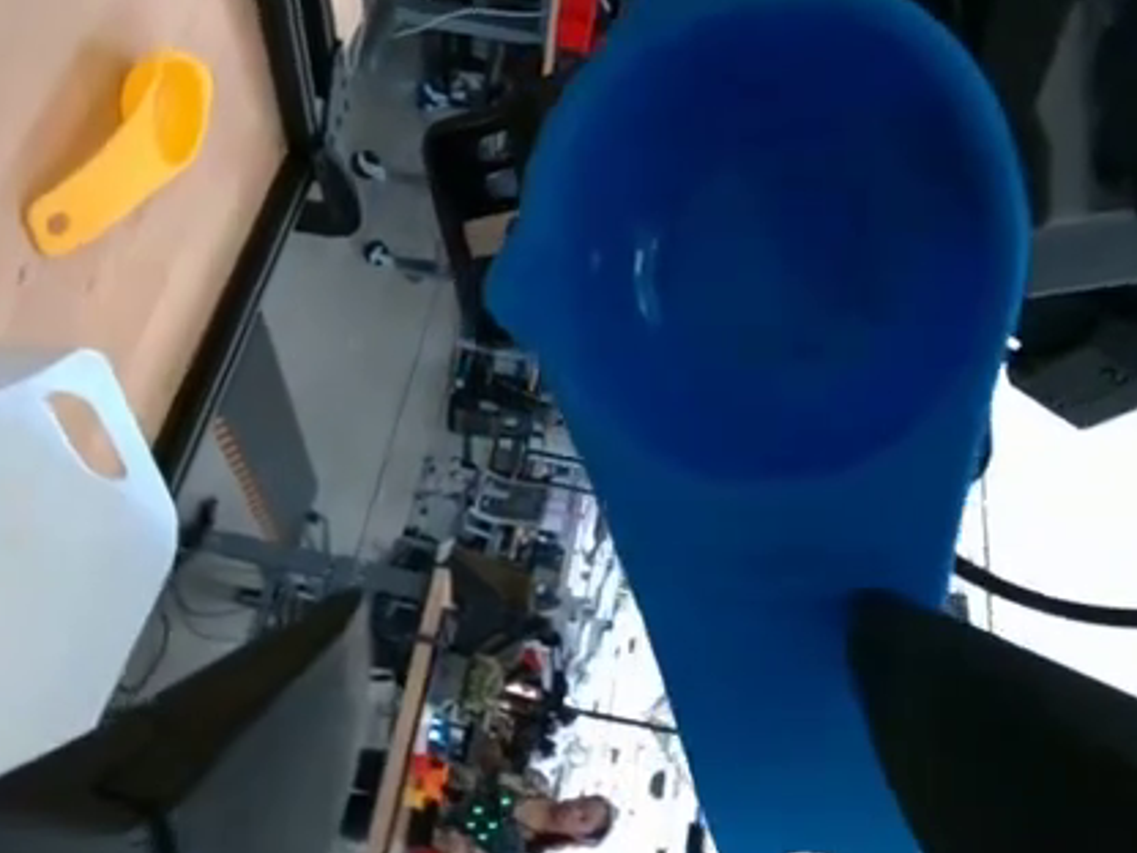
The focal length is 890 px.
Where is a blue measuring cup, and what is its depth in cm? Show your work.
Location: (752, 285)
Edge pixels: (557, 395), (971, 467)
Size in pixels = sqrt((971 - 557)^2 + (467 - 395)^2) = 420 px
Real size ≈ 4.8 cm
Depth = focal length * real size / size in pixels = 890 * 4.8 / 420 = 10.2 cm
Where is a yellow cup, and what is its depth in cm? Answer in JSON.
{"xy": [151, 149], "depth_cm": 40.1}
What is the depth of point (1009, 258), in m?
0.09
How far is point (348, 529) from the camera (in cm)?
438.2
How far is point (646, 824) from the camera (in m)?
3.56
